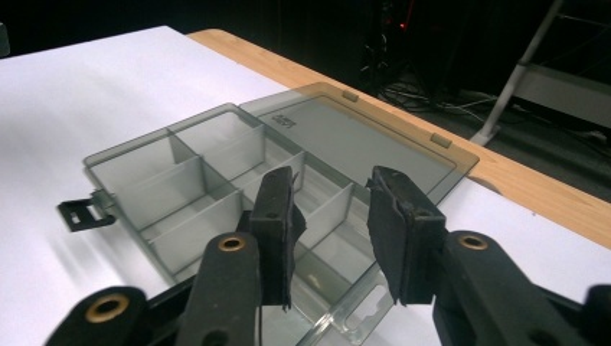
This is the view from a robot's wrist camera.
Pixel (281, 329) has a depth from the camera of 18.4 centimeters.
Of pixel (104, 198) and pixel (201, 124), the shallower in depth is pixel (104, 198).
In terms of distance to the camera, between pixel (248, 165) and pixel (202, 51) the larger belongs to pixel (202, 51).
